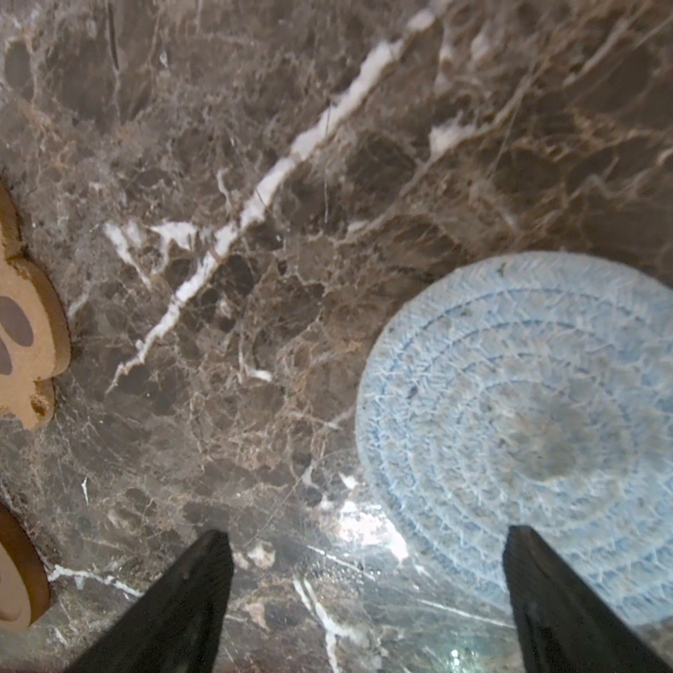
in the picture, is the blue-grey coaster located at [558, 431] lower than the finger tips No.
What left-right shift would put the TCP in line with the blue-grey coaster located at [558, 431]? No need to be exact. Best guess: 5cm right.
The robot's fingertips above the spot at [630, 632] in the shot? Yes.
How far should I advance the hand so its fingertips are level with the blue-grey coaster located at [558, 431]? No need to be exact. About 2cm.
